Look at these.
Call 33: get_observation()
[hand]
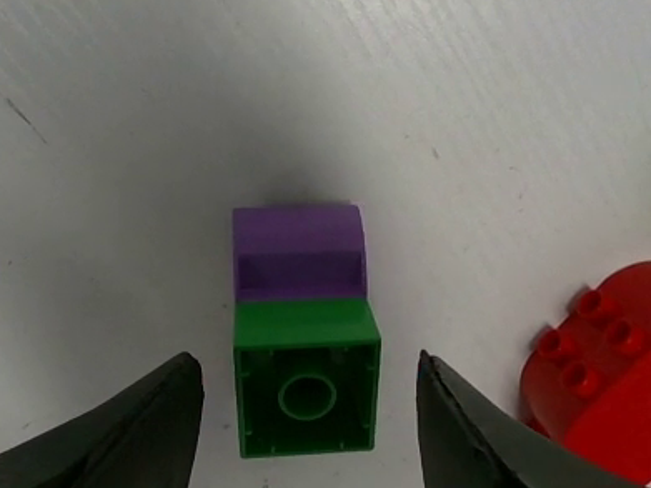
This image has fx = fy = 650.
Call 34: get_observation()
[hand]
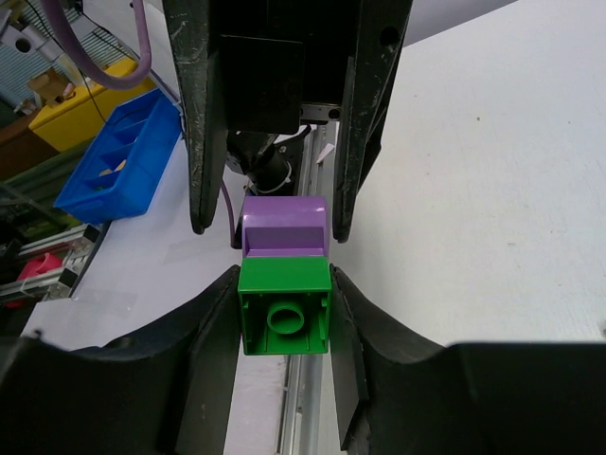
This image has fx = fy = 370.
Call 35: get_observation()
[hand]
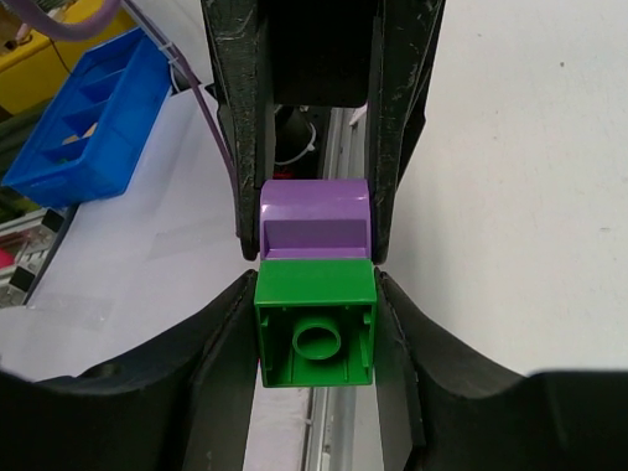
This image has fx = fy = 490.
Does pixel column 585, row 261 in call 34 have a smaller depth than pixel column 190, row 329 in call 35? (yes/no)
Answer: No
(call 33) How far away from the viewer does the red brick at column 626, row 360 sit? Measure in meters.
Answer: 0.167 m
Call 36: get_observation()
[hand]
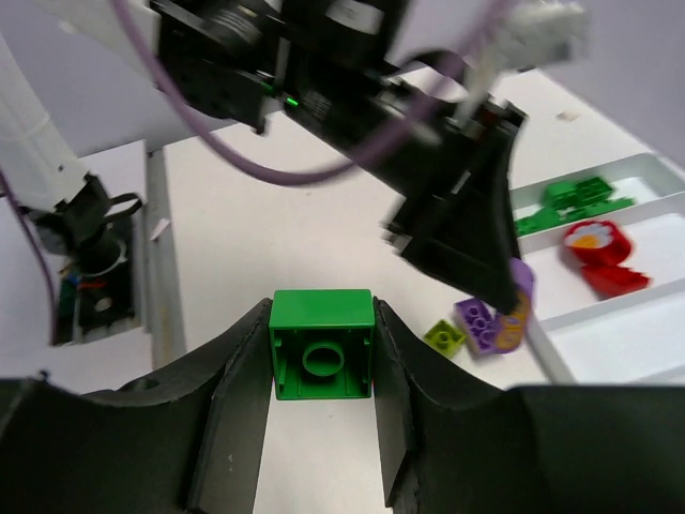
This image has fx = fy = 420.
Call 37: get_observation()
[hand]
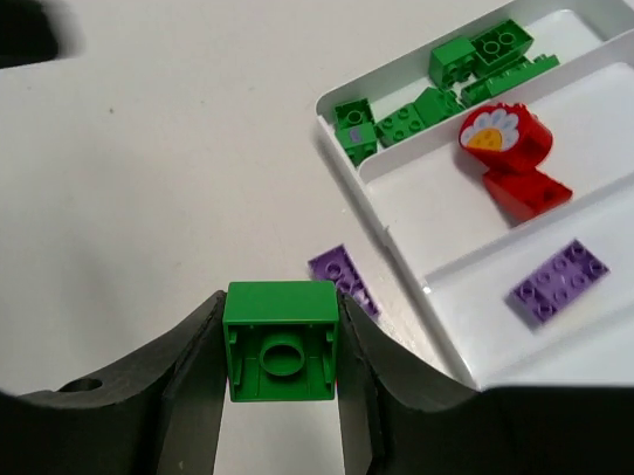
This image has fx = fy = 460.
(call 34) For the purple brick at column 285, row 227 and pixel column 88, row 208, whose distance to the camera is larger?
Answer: Pixel column 88, row 208
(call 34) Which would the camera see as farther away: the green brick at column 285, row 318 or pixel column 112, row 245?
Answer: Pixel column 112, row 245
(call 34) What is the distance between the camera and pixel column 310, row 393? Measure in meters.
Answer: 0.380 m
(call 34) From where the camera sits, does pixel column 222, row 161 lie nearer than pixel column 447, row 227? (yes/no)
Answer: Yes
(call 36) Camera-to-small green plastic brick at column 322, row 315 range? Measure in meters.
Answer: 0.127 m
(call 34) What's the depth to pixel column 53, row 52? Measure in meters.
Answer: 0.745 m
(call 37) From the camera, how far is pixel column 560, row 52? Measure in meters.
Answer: 0.419 m
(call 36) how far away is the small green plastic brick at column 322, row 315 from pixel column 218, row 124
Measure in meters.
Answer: 0.761 m
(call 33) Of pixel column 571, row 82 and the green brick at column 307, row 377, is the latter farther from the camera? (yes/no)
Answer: No
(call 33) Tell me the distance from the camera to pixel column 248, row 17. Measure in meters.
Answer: 0.149 m
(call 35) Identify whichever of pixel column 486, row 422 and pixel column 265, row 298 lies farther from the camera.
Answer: Pixel column 265, row 298
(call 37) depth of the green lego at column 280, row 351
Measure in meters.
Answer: 0.135 m
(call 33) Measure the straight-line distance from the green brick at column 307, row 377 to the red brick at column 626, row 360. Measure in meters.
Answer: 0.087 m
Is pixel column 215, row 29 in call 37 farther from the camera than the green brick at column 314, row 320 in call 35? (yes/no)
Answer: Yes
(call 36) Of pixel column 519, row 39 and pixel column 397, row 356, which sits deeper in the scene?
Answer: Pixel column 519, row 39
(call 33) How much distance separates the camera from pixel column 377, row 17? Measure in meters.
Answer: 0.152 m
